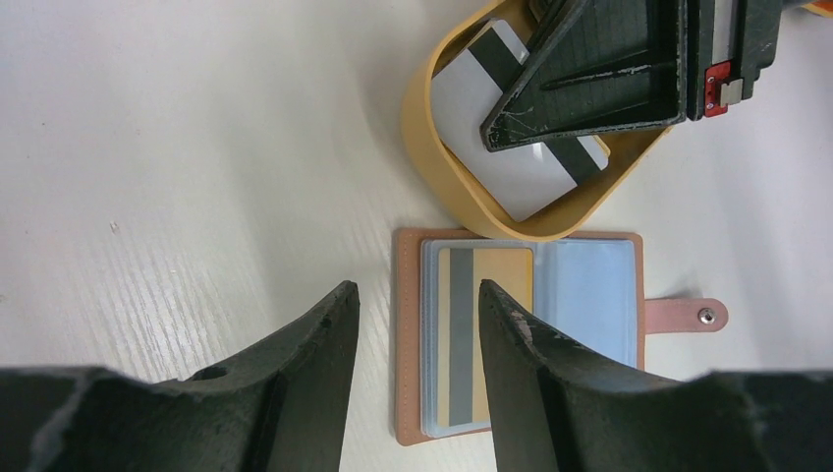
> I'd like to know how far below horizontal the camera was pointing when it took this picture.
70°.
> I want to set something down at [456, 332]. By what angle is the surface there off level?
7°.
